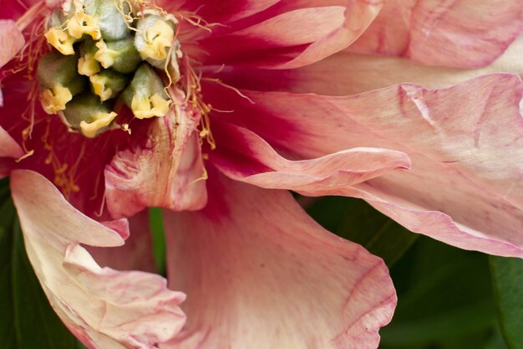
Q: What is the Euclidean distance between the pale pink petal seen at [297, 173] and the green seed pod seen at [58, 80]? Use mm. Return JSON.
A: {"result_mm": 66}
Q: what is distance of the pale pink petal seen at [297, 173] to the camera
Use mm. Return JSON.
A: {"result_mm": 372}
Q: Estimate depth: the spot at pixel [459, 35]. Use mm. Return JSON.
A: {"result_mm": 388}
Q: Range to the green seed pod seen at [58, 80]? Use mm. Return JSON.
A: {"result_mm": 382}
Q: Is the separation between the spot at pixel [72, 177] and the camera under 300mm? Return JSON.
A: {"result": false}
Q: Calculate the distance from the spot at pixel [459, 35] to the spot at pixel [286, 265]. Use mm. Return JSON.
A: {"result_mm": 76}
